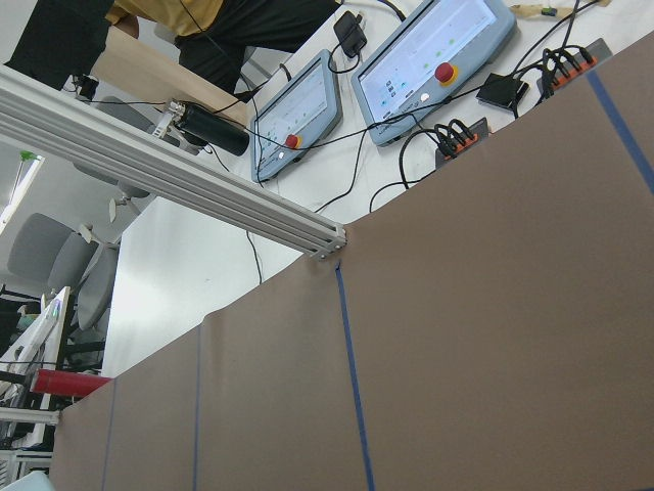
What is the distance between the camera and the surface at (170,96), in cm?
121.2 cm

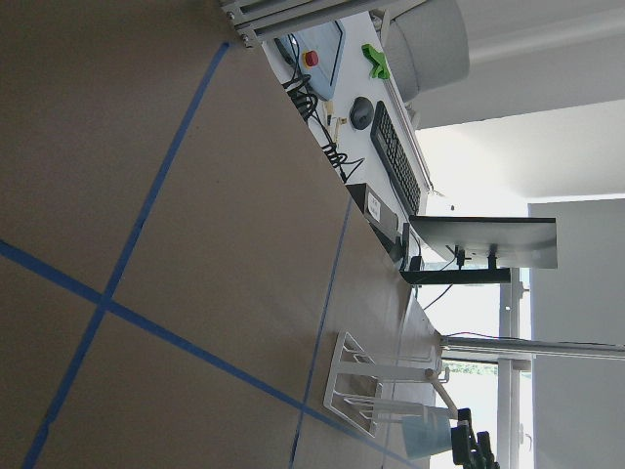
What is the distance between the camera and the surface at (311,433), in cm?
70.5 cm

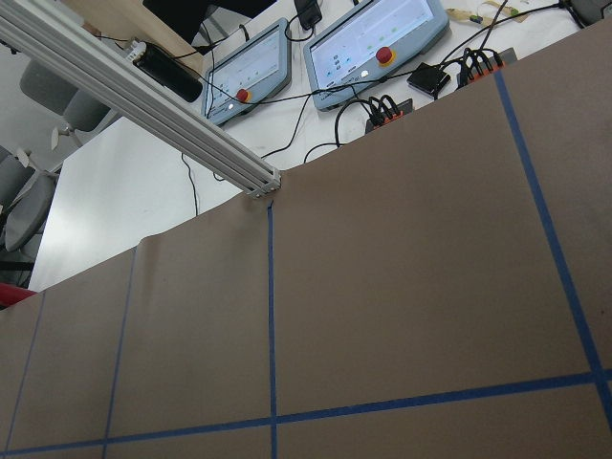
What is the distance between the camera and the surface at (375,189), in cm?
64.4 cm

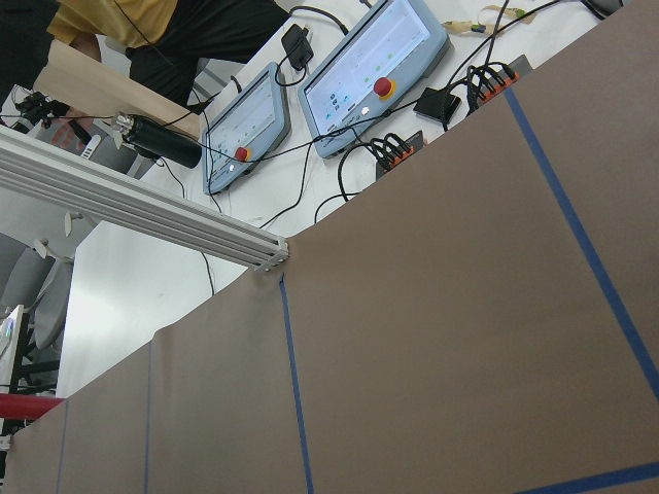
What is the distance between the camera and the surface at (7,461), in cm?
134.2 cm

